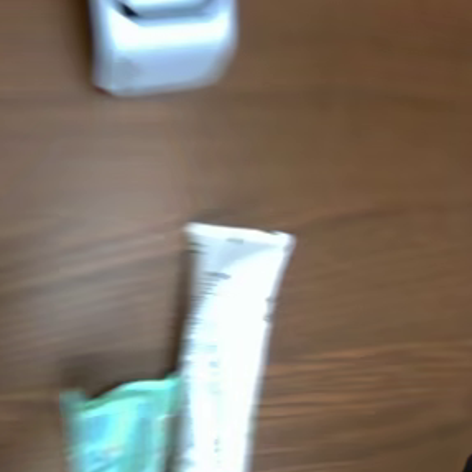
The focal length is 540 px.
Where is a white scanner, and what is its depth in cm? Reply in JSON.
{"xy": [166, 37], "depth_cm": 34.6}
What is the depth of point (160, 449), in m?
0.377
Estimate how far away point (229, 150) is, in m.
0.420
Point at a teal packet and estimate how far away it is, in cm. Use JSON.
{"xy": [119, 423], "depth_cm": 37.0}
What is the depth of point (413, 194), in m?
0.460
